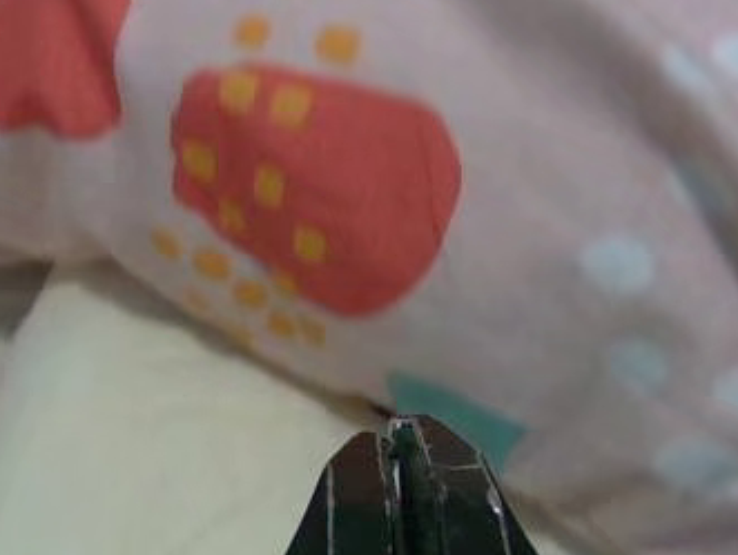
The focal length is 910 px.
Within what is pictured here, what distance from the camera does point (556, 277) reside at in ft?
0.628

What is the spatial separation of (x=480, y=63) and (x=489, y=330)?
0.057 m

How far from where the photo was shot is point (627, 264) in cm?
18.5

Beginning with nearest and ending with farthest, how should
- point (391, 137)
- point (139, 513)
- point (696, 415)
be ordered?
point (696, 415)
point (391, 137)
point (139, 513)

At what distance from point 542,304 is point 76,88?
0.131m

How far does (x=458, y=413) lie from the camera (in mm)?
214

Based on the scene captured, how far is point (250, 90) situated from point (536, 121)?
0.218ft

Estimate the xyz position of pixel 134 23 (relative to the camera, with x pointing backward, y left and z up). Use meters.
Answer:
(-0.228, 0.058, 0.062)

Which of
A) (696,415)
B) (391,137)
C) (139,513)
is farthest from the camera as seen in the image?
(139,513)

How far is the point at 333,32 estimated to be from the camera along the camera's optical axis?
21.2 cm

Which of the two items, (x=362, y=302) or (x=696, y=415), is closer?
(x=696, y=415)

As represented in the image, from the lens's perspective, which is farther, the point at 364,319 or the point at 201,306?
the point at 201,306

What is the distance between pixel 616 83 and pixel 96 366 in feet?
0.557

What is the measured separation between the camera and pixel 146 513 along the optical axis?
0.767ft

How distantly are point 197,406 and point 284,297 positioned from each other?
1.96 inches

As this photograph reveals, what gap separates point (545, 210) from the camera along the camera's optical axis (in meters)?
0.192

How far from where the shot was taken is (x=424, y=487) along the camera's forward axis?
0.276ft

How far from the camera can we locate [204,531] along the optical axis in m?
0.229

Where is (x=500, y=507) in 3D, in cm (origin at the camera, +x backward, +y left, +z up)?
(-8.1, -1.2, -2.1)

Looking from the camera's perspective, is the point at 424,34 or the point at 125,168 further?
the point at 125,168

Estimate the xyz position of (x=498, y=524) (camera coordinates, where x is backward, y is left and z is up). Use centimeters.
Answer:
(-7.9, -1.1, -2.2)

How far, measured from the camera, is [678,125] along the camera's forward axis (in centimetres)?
18.1
